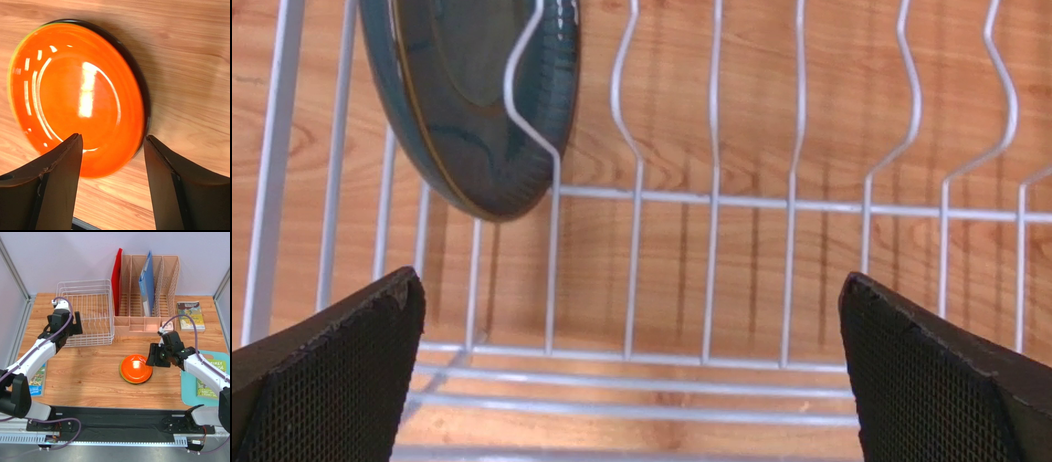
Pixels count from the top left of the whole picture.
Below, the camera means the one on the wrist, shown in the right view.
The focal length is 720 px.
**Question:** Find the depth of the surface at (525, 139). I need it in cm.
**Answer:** approximately 25.9 centimeters

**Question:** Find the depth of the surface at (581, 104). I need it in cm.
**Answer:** approximately 30.2 centimeters

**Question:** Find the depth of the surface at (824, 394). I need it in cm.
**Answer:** approximately 29.7 centimeters

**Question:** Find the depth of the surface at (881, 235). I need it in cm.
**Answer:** approximately 30.4 centimeters

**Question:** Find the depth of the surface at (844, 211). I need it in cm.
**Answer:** approximately 30.4 centimeters

